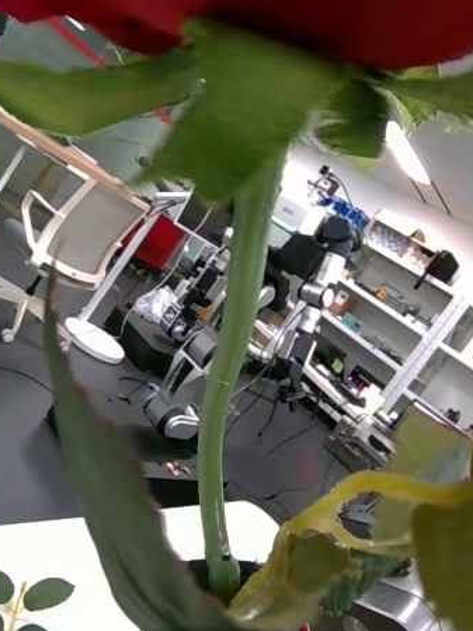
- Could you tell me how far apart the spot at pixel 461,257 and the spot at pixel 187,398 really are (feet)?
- 13.0 ft.
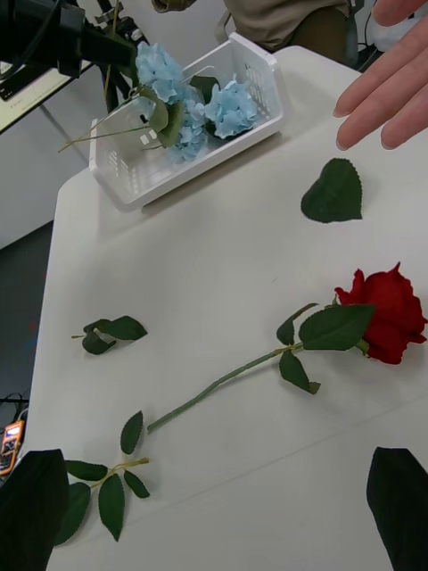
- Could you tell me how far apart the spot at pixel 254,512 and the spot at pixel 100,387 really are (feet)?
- 0.8 ft.
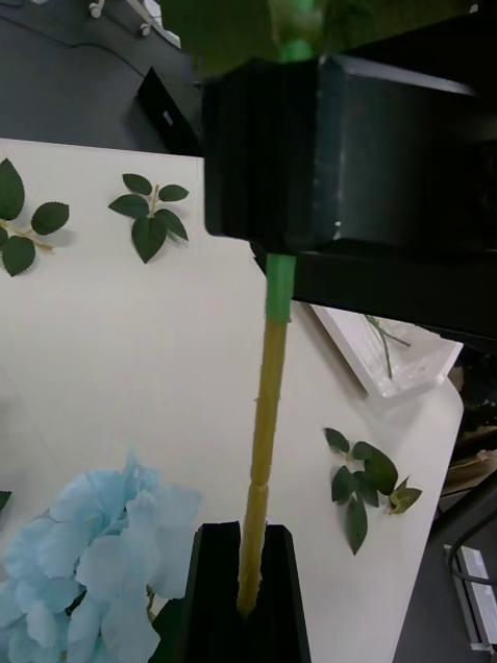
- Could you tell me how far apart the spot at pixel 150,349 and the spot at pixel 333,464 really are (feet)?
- 1.0 ft.
